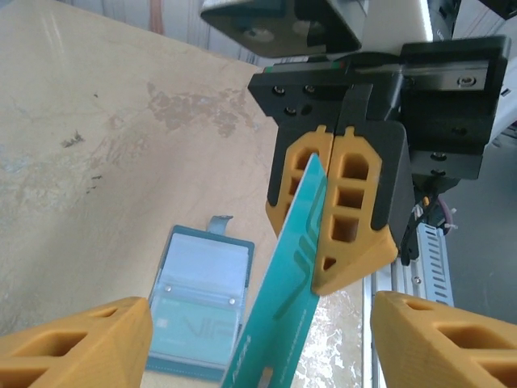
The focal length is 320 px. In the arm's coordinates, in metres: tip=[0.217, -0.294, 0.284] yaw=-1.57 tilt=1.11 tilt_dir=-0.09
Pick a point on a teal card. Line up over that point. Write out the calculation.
Teal card: at (271, 339)
Spot straight below the gripper: (256, 309)
Error right in the image ~ 0.007 m
Error up in the image ~ -0.006 m
Image right, in the arm's axes = (cos(yaw), sin(yaw)) = (cos(-1.57), sin(-1.57)) = (0.001, -1.000)
Image up, in the arm's axes = (-sin(yaw), cos(yaw)) = (1.000, 0.001)
Move = error right * image right + error up * image up = 0.007 * (0.001, -1.000) + (-0.006) * (1.000, 0.001) = (-0.006, -0.007) m
Target = tip + move = (0.217, -0.294) + (-0.006, -0.007) = (0.211, -0.301) m
Distance to move = sqrt((-0.006)**2 + (-0.007)**2) = 0.009 m
Lined up before moving (within 0.02 m)? 0.009 < 0.02, so yes
